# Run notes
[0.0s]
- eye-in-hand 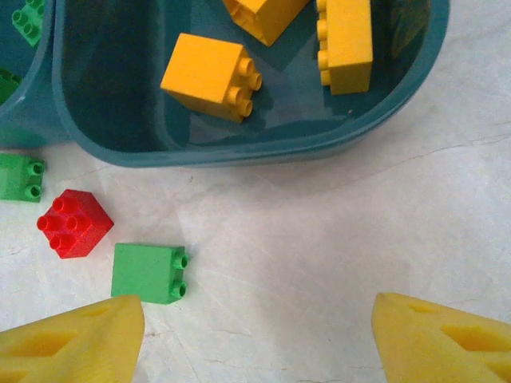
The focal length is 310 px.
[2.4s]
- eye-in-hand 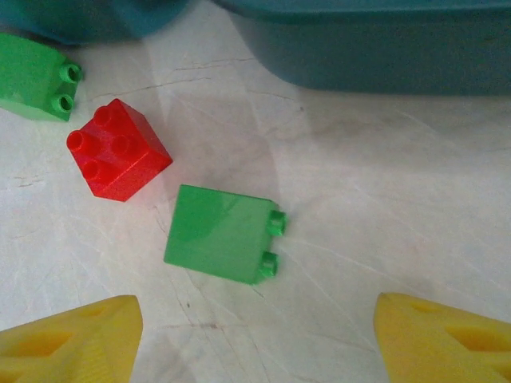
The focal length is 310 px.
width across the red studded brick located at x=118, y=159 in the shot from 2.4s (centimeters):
3.7
